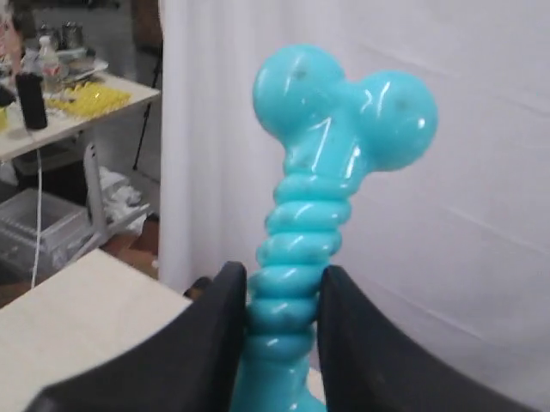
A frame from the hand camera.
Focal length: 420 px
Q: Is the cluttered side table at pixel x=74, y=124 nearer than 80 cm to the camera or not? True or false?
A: false
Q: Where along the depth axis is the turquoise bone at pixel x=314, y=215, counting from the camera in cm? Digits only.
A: 11.4
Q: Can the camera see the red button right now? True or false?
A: false
